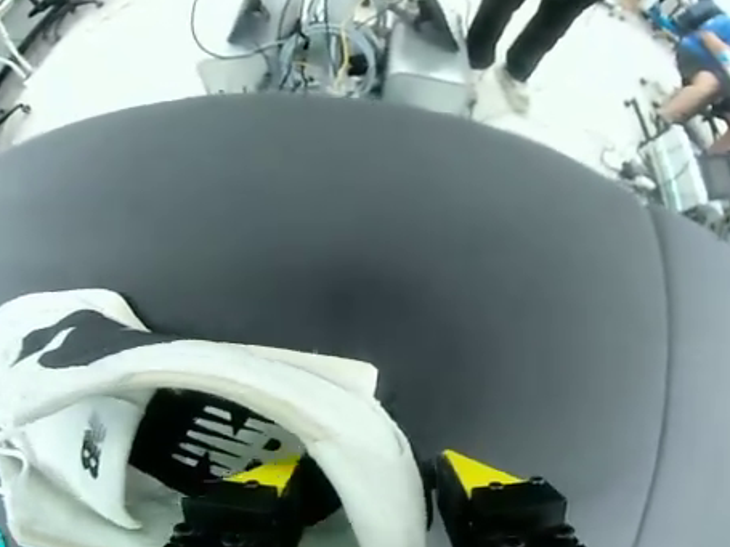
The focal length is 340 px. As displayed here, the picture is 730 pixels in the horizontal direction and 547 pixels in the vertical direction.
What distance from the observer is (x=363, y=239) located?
0.601ft

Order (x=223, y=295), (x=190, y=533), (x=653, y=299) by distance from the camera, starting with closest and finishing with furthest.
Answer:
1. (x=190, y=533)
2. (x=223, y=295)
3. (x=653, y=299)

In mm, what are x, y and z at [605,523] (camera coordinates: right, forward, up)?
(178, 148, -175)

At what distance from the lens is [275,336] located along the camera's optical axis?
0.167 metres

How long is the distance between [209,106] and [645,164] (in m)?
1.848

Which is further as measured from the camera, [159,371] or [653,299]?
[653,299]

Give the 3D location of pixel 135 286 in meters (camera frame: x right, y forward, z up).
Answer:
(-0.135, 0.167, -0.002)

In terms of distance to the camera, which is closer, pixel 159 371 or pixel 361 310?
pixel 159 371

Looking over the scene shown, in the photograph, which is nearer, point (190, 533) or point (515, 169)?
point (190, 533)

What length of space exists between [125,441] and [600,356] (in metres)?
0.259

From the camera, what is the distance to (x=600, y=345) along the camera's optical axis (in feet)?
0.594

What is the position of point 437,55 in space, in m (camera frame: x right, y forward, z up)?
(0.190, 0.797, 0.626)

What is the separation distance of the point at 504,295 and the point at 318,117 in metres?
0.158

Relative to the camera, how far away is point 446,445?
15.9 cm

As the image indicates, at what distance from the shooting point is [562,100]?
1251 millimetres

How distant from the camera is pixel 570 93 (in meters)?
1.275

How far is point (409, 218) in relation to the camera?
0.189 m

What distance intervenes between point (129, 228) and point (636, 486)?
40.3cm

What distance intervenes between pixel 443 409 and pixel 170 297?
162 mm

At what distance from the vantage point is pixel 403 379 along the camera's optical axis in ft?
0.547

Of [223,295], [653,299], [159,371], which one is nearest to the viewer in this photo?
[159,371]

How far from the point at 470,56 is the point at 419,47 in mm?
408

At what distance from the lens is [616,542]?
143mm
